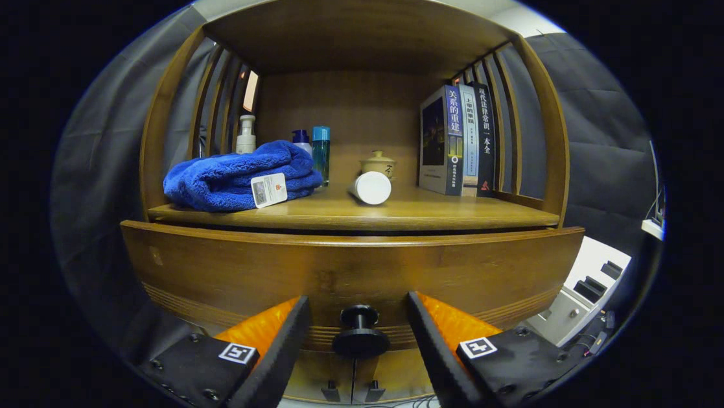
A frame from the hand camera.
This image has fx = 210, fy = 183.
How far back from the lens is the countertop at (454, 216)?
Depth: 19.4 cm.

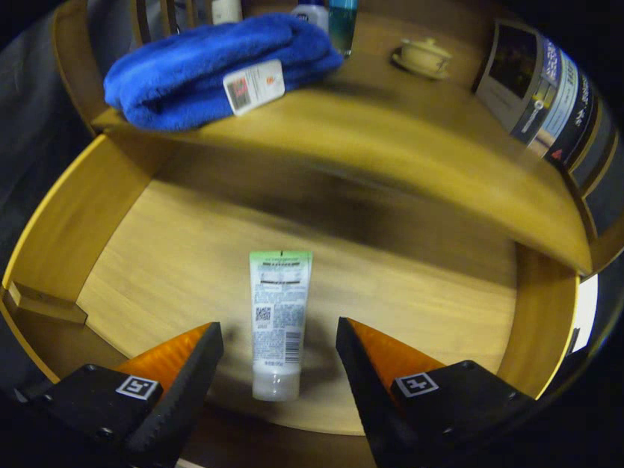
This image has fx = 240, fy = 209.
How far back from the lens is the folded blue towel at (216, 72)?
Depth: 11.6 cm.

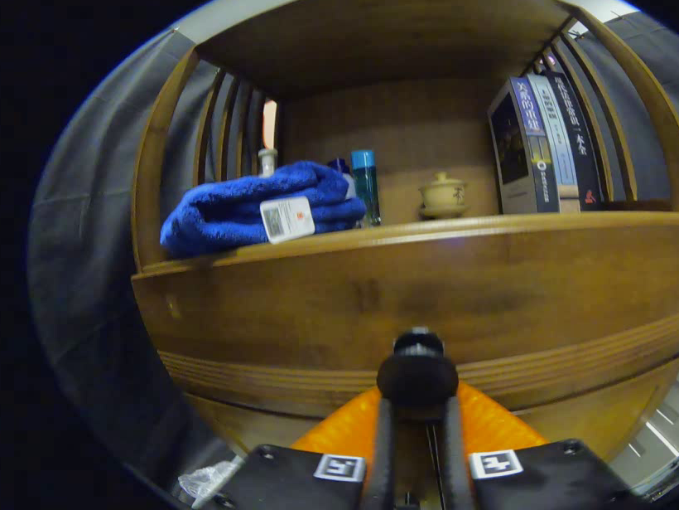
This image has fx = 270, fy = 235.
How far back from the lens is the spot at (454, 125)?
Depth: 46.9 cm.

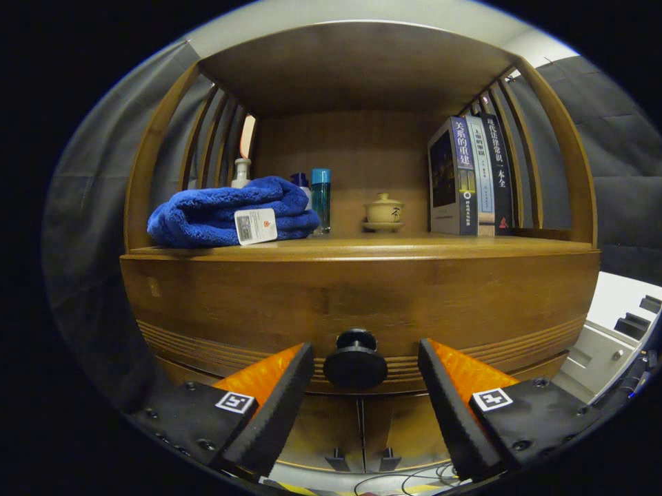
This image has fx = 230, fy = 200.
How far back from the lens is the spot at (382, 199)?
Depth: 44.6 cm.

